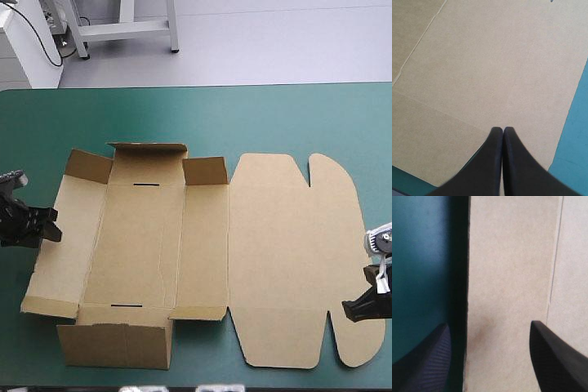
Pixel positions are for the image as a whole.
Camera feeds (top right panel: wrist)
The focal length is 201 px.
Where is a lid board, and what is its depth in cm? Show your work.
Position in the image: (492, 61)
Edge pixels: (410, 56), (568, 110)
Apparent span = √((568 − 410)² + (110 − 56)²) = 167 px
True span ≈ 28.2 cm
Distance from the camera = focal length × true span / apparent span = 201 × 28.2 / 167 = 33.9 cm
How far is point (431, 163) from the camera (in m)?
0.303
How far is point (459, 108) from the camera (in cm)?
32.9
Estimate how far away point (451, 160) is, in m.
0.305
